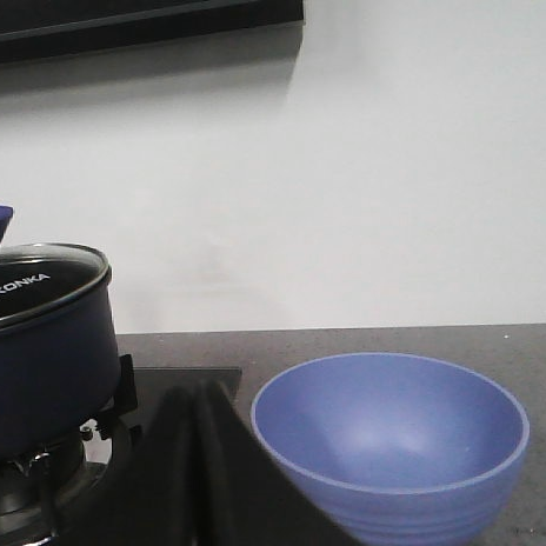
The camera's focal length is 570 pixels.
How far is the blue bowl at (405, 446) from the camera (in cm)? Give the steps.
Physical size ≈ 14.6 cm
Edges: (308, 362), (494, 517)
Size in pixels = √((494 - 308)² + (517 - 362)²) = 242 px
Distance from the camera = focal length · physical size / size in pixels = 570 · 14.6 / 242 = 34.4 cm
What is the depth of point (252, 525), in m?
0.07
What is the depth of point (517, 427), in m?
0.31
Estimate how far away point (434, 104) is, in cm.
53.0
